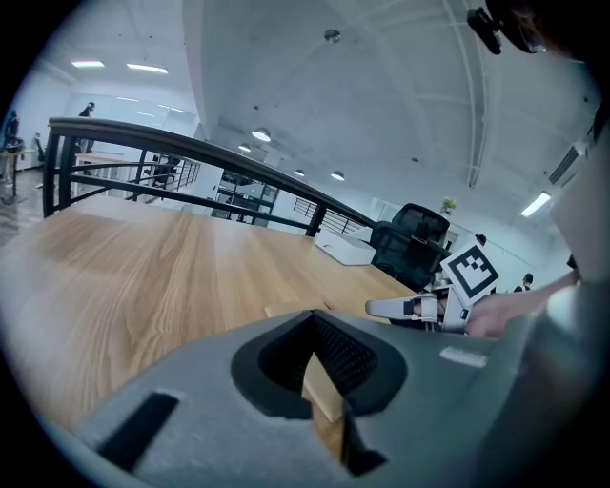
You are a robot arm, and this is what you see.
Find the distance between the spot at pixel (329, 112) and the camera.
328.1 cm.

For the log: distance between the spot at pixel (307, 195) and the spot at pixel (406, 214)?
roughly 60.9 cm

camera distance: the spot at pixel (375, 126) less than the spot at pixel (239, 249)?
No.

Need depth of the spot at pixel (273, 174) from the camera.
About 62.3 cm.

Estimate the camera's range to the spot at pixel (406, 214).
78.0 cm, roughly.

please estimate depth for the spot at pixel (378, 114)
Roughly 269.0 cm.

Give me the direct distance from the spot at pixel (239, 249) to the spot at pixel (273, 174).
~42.6 cm

